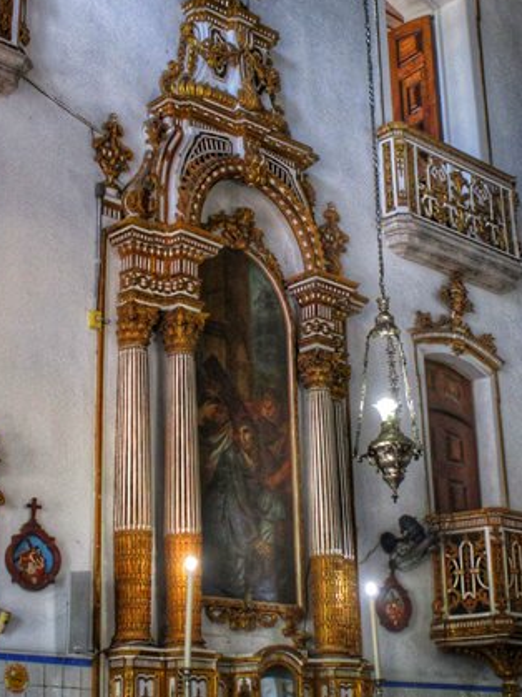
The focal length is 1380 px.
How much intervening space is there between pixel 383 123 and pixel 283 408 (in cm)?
381

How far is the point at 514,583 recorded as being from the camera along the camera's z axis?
12.7 m

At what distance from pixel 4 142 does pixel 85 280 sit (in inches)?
48.9

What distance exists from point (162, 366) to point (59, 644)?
250 centimetres

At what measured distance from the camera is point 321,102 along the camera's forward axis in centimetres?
1373

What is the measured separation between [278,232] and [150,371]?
7.61 ft

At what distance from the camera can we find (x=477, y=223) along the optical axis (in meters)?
14.9

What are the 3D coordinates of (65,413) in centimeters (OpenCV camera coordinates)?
(-147, 49, 1045)

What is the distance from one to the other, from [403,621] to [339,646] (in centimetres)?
121

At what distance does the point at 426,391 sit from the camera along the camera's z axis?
13.8 metres

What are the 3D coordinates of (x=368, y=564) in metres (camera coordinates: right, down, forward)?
(0.96, 1.94, 12.48)

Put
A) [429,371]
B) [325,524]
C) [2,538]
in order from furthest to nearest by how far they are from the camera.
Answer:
[429,371], [325,524], [2,538]

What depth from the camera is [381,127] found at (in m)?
14.2

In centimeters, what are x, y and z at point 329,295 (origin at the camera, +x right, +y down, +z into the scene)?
(63, -49, 1265)

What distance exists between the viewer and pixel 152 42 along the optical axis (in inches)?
478

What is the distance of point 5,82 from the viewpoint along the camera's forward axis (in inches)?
419

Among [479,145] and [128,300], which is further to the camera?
[479,145]

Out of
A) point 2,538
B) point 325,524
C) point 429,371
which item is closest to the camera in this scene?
point 2,538

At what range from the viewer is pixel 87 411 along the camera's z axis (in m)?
10.6

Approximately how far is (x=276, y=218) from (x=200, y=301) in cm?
172

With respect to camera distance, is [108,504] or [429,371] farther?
[429,371]

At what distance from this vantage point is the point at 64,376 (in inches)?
414

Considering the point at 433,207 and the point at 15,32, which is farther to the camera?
the point at 433,207
